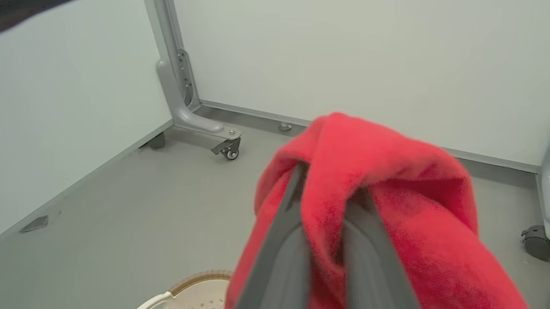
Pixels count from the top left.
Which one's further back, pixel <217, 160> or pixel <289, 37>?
pixel <217, 160>
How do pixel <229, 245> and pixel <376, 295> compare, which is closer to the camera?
pixel <376, 295>
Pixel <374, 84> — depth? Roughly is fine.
0.78 m
